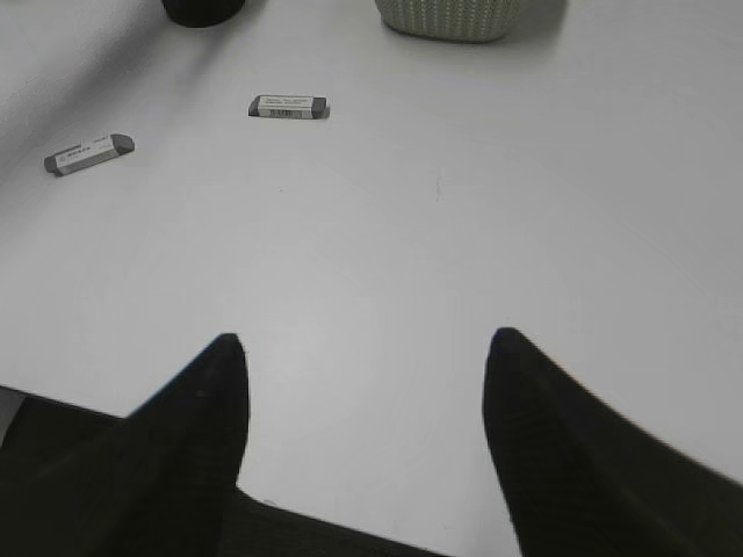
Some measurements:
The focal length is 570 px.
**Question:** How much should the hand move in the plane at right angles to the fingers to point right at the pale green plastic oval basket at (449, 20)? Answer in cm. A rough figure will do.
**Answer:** Right: 8 centimeters and up: 6 centimeters.

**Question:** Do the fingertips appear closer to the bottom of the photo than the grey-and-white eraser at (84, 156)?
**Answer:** Yes.

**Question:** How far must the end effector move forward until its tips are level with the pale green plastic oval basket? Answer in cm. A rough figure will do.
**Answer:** 41 centimeters.

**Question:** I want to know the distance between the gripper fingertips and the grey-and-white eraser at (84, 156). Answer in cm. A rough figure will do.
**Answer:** 40 centimeters.

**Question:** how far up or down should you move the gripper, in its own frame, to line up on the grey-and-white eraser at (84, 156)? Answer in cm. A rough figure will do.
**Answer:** Down: 4 centimeters.

